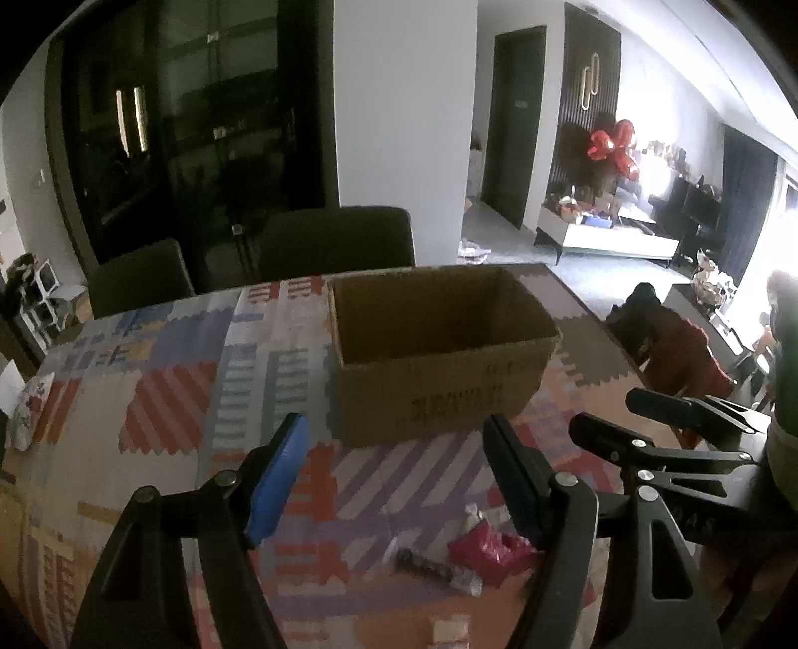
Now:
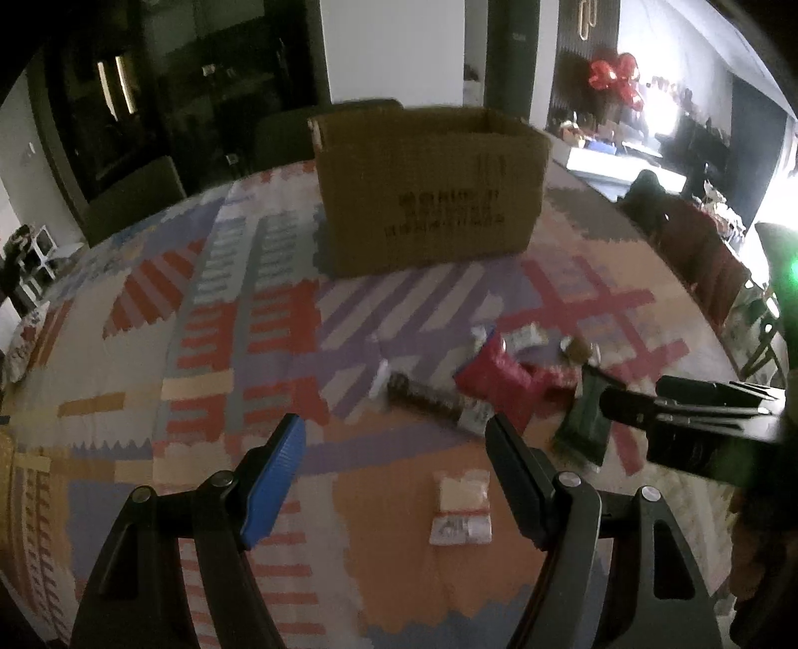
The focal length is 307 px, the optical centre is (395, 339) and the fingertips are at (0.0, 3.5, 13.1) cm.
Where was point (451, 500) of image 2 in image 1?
[441, 634]
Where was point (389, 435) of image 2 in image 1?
[396, 590]
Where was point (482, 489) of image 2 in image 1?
[464, 627]
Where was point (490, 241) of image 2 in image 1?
[490, 414]
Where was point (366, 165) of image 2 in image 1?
[385, 383]
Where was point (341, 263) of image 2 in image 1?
[353, 434]
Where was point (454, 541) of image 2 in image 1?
out of view
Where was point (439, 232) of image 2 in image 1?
[445, 417]
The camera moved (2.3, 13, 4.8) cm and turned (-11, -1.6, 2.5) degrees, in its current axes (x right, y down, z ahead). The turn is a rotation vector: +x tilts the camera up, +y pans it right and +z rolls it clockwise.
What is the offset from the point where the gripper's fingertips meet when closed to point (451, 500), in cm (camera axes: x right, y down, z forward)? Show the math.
In image 1: (441, 634)
Lens distortion: too large to triangulate
Depth by eye: about 19.1 cm
Right of the camera: about 3.9 cm
Down from the camera: about 11.2 cm
Offset = (right, down, depth) - fingertips = (3.9, 11.2, 19.1) - (0.0, 3.5, 13.1) = (3.9, 7.7, 6.0) cm
Would closing now pinch that exact spot? no
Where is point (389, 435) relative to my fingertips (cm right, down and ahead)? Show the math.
In image 1: (396, 590)
Lens distortion: too large to triangulate
Depth by eye: about 23.1 cm
Right of the camera: about -0.4 cm
Down from the camera: about 7.5 cm
Offset = (right, down, depth) - fingertips = (-0.4, 7.5, 23.1) - (0.0, 3.5, 13.1) = (-0.4, 4.0, 10.0) cm
Would closing now pinch that exact spot? no
